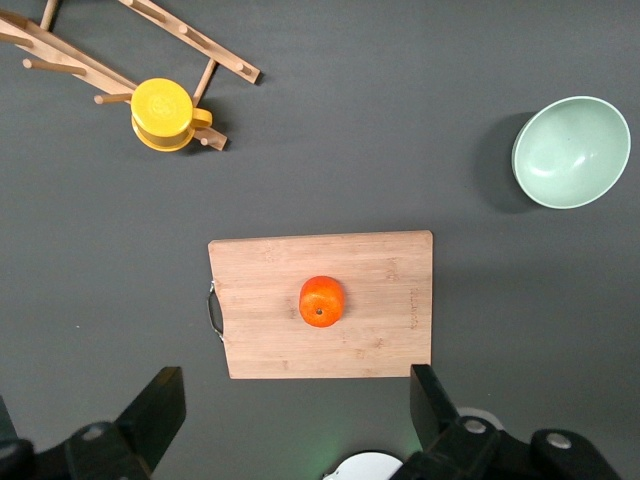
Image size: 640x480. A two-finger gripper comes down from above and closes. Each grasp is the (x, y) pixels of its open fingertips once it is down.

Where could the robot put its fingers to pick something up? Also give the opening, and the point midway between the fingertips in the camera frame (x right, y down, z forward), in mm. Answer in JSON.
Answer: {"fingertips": [[293, 295], [350, 305]], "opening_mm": 83, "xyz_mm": [-2, 82, 564]}

